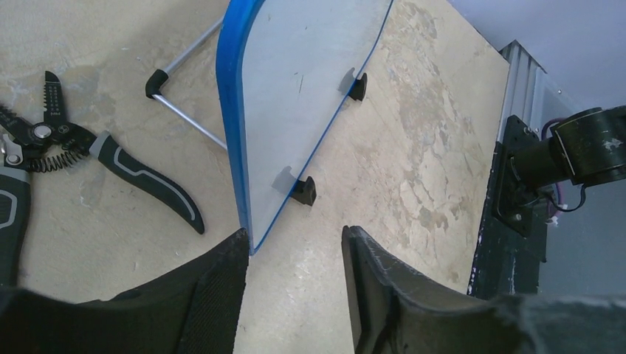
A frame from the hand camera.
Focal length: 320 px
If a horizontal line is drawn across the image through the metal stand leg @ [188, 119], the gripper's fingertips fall below it.
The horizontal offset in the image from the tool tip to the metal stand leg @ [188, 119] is 0.10 m left.
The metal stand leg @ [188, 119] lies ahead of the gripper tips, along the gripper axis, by 0.14 m.
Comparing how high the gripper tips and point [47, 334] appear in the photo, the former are higher.
